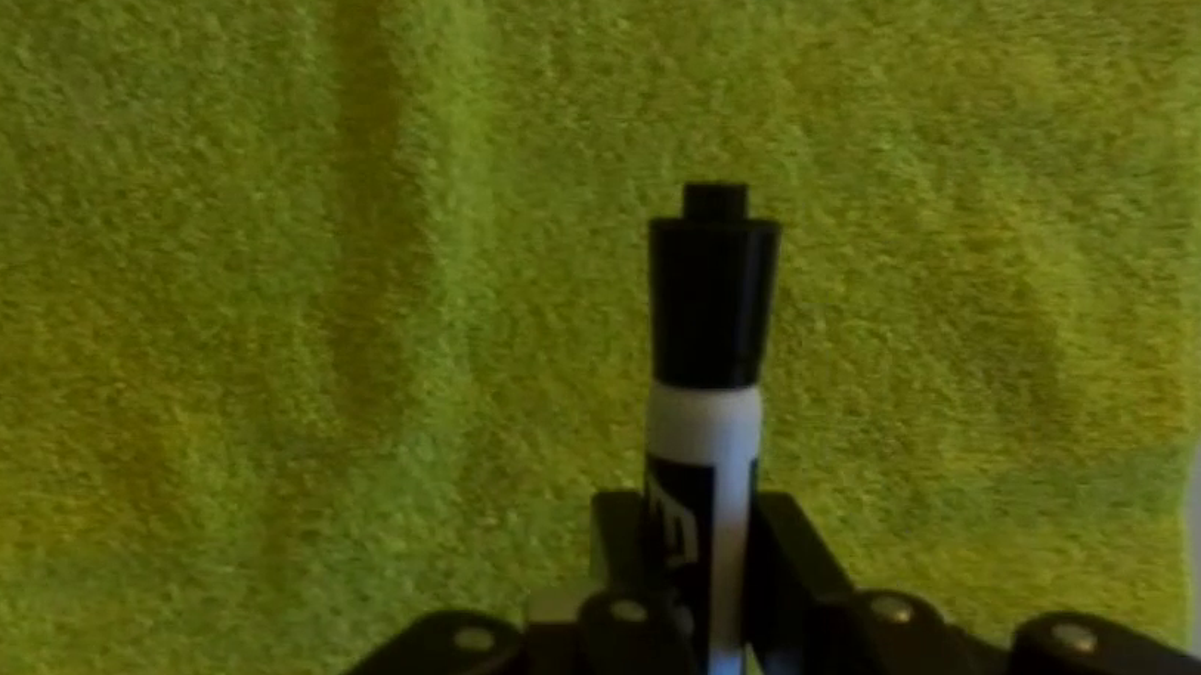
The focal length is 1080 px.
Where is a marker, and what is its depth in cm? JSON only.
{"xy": [714, 244], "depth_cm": 14.2}
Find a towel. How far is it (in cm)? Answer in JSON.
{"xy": [203, 155], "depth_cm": 22.2}
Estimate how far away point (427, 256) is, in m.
0.225
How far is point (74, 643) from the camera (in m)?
0.236
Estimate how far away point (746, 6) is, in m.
0.220
